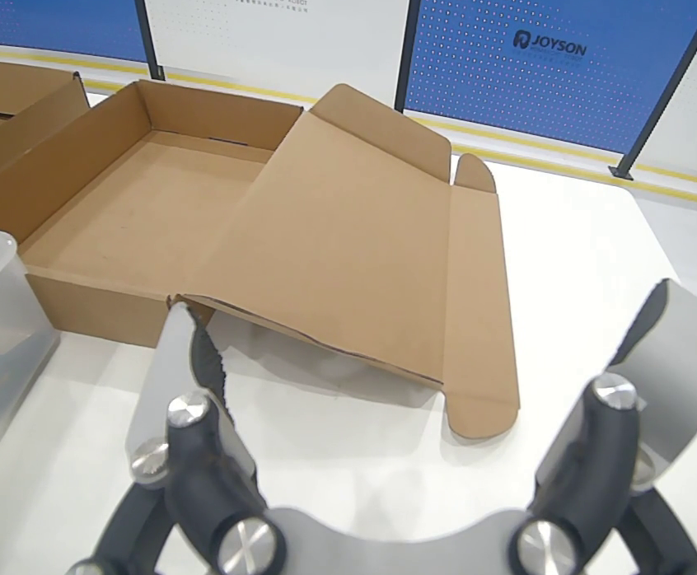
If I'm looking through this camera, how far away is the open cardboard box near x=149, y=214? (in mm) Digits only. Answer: 437
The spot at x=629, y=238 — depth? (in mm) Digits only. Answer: 467
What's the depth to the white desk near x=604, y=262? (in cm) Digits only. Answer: 43.0
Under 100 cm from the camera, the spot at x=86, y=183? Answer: yes
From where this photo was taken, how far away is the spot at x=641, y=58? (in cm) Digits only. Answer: 182.7
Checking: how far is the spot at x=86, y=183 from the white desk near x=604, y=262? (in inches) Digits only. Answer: 23.6
